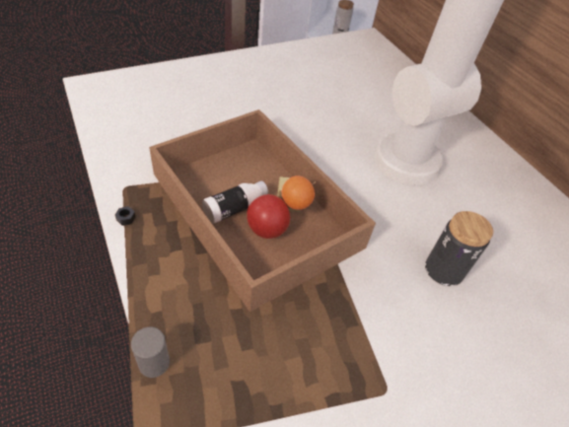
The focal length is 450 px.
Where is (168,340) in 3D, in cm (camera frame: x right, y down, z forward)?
(-18.4, 20.1, 70.5)

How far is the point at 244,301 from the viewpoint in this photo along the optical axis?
75.8cm

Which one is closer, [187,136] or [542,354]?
[542,354]

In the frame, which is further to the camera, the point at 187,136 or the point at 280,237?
the point at 187,136

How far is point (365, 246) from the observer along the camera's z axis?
857mm

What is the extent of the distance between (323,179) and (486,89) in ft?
1.78

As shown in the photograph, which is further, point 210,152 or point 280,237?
point 210,152

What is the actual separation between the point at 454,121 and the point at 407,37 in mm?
334

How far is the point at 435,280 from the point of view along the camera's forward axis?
2.706ft

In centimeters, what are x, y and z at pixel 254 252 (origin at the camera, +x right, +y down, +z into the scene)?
(-5.5, 7.3, 83.2)

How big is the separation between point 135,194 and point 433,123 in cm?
60.6

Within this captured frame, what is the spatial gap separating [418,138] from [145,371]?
26.51 inches

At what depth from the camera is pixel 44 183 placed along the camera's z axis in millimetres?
1822

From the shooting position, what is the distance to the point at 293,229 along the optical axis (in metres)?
0.88

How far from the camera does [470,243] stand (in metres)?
0.73

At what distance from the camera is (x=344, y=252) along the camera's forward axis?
821 mm

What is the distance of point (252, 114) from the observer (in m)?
0.99
